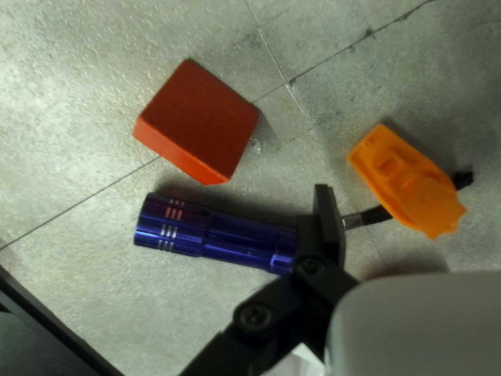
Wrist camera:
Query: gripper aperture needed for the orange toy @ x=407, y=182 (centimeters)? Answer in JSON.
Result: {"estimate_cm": 2.9}
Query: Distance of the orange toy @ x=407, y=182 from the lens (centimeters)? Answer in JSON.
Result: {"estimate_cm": 15.6}
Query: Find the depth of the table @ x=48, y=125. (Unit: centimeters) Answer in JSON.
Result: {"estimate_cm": 16.3}
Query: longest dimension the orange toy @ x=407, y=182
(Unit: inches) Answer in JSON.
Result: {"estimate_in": 2.3}
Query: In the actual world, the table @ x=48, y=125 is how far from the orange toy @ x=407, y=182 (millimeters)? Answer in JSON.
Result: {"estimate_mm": 156}
